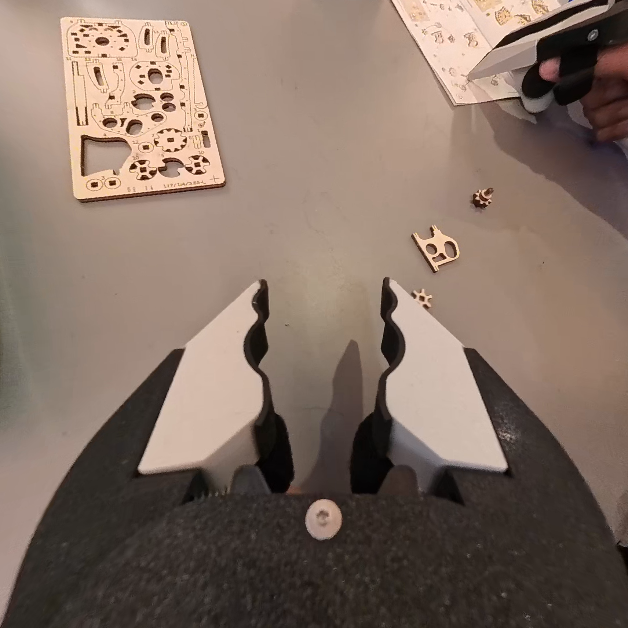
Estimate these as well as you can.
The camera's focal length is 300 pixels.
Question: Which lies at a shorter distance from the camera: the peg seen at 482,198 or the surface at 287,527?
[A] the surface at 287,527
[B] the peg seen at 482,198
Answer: [A]

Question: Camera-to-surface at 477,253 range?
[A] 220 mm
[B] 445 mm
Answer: [A]

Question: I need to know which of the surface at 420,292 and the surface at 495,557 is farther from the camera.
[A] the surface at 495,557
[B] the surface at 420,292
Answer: [B]

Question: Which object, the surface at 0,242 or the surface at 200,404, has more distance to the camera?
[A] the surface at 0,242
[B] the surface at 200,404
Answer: [A]

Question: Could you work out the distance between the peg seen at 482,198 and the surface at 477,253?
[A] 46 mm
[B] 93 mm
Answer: [A]

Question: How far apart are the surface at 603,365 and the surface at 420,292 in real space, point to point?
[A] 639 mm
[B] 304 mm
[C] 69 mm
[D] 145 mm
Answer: [D]

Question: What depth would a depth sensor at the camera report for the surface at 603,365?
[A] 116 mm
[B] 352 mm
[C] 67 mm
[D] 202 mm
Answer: [D]

